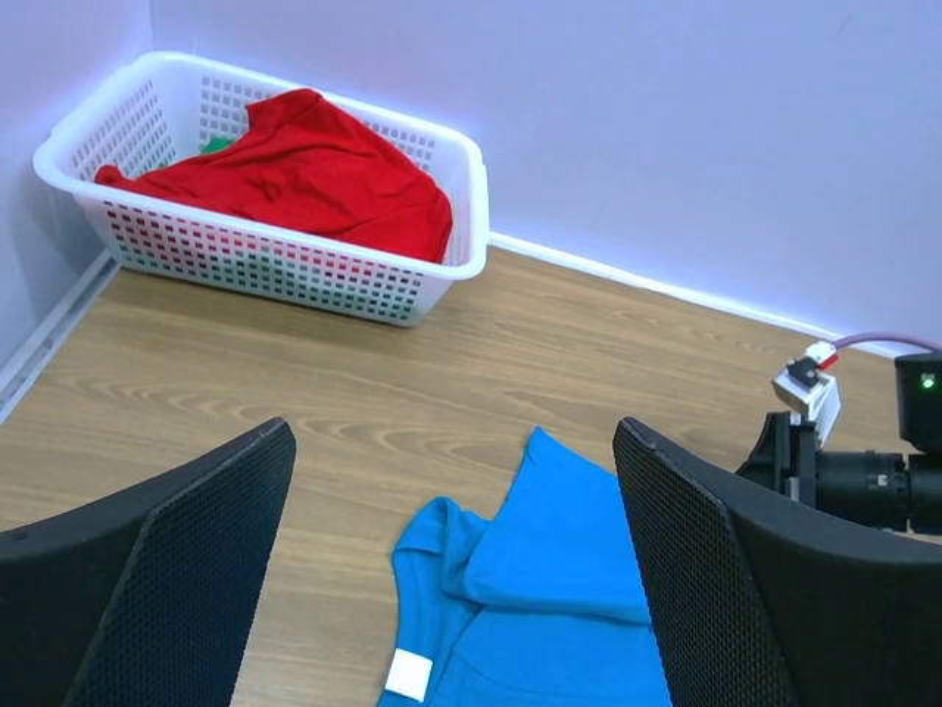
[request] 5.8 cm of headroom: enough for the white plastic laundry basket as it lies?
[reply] Nope.
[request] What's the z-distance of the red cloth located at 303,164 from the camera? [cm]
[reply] 58.2 cm.
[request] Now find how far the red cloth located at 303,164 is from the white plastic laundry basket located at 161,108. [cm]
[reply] 15.1 cm.
